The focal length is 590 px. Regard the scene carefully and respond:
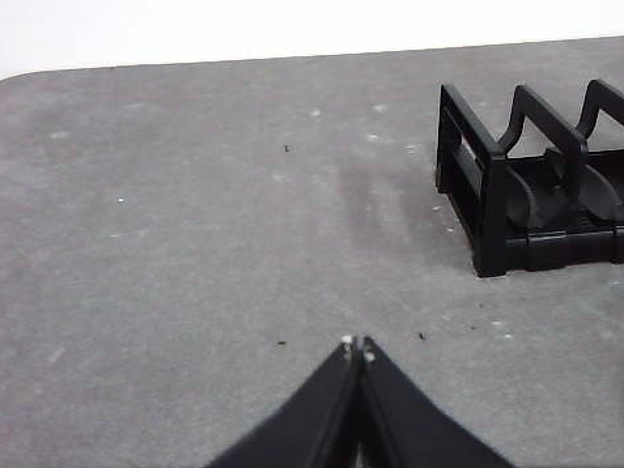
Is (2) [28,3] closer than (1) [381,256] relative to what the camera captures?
No

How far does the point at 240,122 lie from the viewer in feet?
1.854

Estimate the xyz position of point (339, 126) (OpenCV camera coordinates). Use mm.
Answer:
(25, -99, 545)

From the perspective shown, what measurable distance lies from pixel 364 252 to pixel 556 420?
6.11 inches

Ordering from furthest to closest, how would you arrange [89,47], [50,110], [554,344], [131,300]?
[89,47] > [50,110] > [131,300] > [554,344]

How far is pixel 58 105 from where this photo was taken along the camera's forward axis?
63.7cm

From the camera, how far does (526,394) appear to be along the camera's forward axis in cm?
26.5

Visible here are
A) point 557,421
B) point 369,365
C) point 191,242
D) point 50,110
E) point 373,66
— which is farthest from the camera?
point 373,66

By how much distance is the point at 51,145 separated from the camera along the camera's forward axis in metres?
0.547

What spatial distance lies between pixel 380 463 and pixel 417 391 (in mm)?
14

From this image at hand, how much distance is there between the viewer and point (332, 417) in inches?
3.64

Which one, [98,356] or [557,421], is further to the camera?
[98,356]

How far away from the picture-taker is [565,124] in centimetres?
32.7

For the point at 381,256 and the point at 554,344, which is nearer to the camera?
the point at 554,344

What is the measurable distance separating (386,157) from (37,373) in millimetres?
295

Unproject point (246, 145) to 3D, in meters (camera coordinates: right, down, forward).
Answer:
(-0.056, -0.076, 0.520)

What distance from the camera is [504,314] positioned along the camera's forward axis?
1.023 ft

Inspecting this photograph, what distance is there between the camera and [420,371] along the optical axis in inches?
11.11

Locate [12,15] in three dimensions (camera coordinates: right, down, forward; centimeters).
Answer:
(-34.1, -25.1, 71.3)

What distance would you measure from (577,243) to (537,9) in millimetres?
498

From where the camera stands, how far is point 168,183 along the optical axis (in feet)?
1.536

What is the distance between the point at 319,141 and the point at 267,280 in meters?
0.201

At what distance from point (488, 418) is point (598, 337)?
0.267ft
